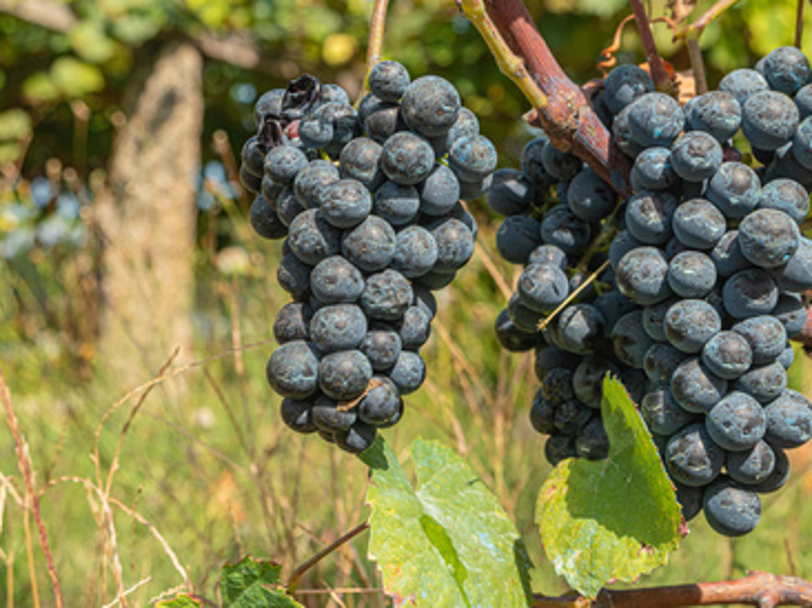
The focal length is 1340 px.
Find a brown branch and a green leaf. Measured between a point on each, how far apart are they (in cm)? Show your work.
Brown branch: at (744, 595), depth ≈ 53.2 cm
Green leaf: at (611, 507), depth ≈ 48.8 cm
Gap in the image plane ≈ 7.3 cm
Depth gap = 53.2 - 48.8 = 4.4 cm
Straight-line distance = √(gap in the image plane² + depth gap²) = √(7.3² + 4.4²) = 8.5 cm
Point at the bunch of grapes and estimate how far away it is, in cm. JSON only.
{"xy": [688, 269], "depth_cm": 47.3}
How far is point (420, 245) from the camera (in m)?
0.482
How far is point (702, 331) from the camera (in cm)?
47.1
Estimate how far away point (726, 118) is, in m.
0.480
